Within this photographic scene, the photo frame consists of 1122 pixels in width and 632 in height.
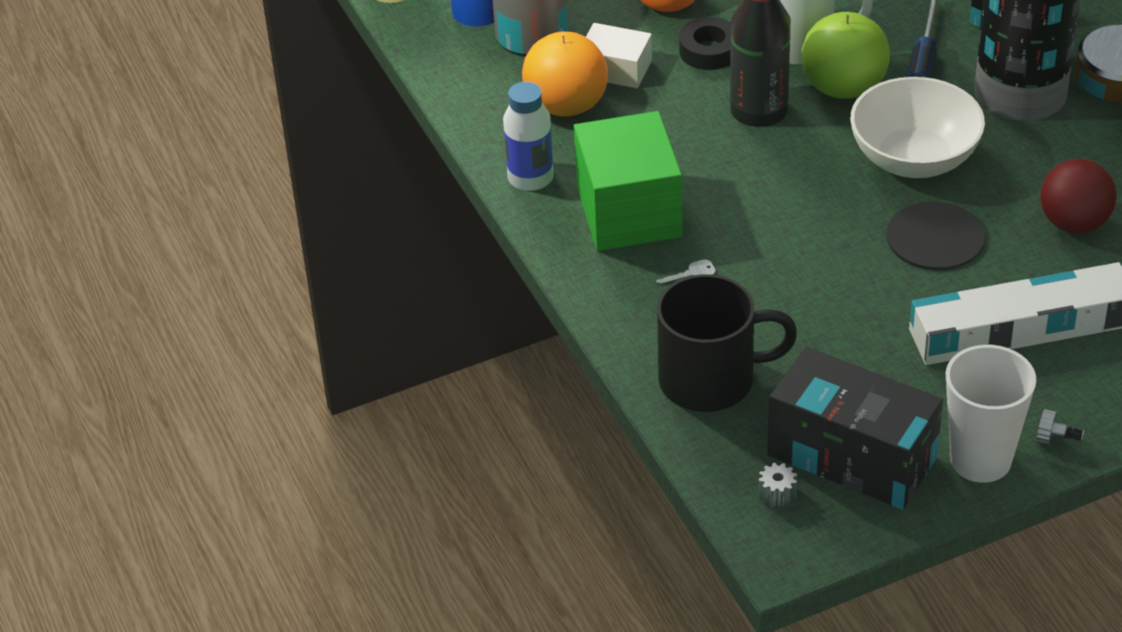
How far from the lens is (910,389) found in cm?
194.4

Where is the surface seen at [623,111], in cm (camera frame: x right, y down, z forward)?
(6.0, -19.6, 231.7)

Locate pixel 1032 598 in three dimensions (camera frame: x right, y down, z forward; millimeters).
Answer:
(589, 353, 3008)

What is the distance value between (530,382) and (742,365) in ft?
4.304

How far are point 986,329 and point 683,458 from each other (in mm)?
285

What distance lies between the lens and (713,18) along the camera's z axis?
93.87 inches

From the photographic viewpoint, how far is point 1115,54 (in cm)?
229.3

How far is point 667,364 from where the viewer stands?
2.018 metres

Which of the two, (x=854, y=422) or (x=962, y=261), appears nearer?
(x=854, y=422)

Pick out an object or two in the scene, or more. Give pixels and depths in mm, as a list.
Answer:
- coaster [935, 236]: 2169 mm

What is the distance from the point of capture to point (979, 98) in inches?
90.61

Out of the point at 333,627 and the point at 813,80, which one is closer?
the point at 813,80

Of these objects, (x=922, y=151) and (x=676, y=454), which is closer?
(x=676, y=454)

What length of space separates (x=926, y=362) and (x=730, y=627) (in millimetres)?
1004

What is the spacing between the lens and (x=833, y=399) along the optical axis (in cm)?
194.0

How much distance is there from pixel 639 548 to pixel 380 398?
44.5 cm

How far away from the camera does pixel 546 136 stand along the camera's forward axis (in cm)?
220.8

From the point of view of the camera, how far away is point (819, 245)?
7.128 feet
